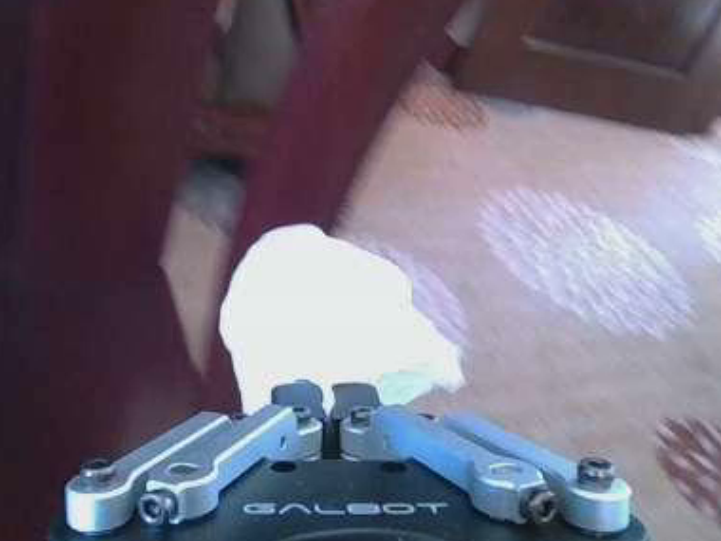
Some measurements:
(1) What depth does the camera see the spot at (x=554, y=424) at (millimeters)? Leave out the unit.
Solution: 1102
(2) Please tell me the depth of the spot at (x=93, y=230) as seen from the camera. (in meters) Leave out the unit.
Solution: 0.864
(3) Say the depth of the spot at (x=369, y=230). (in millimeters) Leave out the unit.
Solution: 1336
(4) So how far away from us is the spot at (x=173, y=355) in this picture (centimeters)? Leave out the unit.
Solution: 88.0
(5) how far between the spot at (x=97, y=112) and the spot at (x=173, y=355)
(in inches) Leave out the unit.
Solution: 11.8
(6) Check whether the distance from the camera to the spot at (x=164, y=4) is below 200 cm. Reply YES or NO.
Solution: YES
